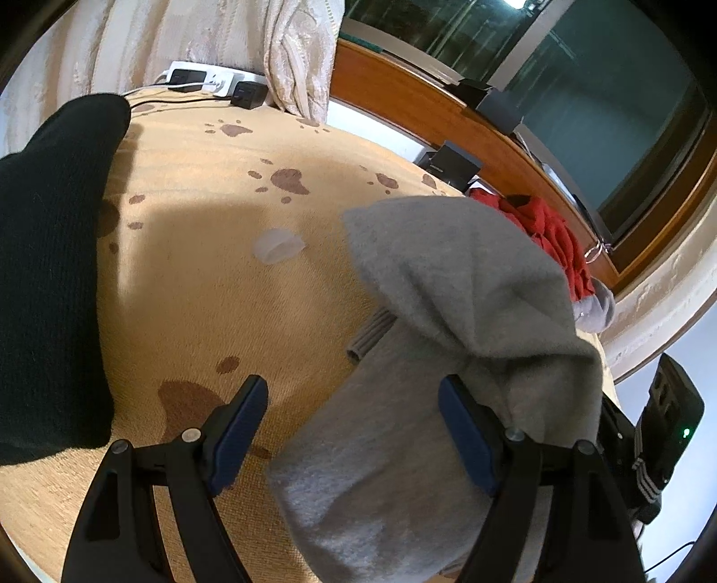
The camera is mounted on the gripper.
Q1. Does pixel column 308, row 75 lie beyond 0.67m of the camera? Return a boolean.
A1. false

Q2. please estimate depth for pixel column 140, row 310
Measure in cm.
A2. 12.1cm or so.

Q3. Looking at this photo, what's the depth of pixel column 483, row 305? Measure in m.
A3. It's 0.121m away.

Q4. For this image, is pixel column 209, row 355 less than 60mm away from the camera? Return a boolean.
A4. false

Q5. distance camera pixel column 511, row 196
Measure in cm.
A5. About 49.7cm.

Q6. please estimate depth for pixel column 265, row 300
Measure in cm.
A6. 16.5cm or so.

